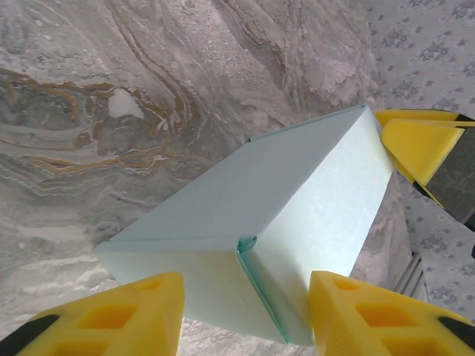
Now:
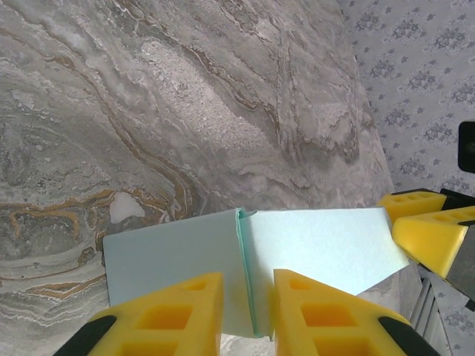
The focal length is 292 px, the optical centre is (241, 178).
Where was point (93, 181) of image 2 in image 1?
[93, 71]
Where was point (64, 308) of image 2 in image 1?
[58, 183]
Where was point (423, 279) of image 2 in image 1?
[414, 253]
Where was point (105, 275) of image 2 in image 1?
[99, 163]
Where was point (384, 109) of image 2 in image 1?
[392, 81]
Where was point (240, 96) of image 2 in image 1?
[247, 29]
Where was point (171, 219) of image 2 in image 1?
[169, 128]
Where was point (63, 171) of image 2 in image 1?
[63, 53]
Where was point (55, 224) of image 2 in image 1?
[52, 102]
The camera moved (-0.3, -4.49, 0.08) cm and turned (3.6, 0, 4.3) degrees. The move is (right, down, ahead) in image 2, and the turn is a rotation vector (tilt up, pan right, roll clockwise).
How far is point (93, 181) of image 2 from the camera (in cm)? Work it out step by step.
Same point in image 1: (93, 71)
Lens distortion: small
With the camera's turn undone = (93, 71) rotated by (-3.6, 0, -4.3) degrees = (89, 102)
Disparity in y = 102 − 181 = -79 px
Pixels from centre = 102 − 178 = -76 px
Depth = (focal length × move down − pixels from centre × move ahead) / disparity = (292 × (-4.49) − (-76) × 0.08) / (-79) = (-1311.08 − (-6.08)) / (-79) = -1305 / (-79) = 16.5 cm
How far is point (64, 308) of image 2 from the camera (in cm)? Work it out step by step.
Same point in image 1: (58, 183)
Lens distortion: small
With the camera's turn undone = (58, 183) rotated by (-3.6, 0, -4.3) degrees = (59, 215)
Disparity in y = 215 − 308 = -93 px
Pixels from centre = 215 − 178 = 37 px
Depth = (focal length × move down − pixels from centre × move ahead) / disparity = (292 × (-4.49) − 37 × 0.08) / (-93) = (-1311.08 − 2.96) / (-93) = -1314.04 / (-93) = 14.1 cm
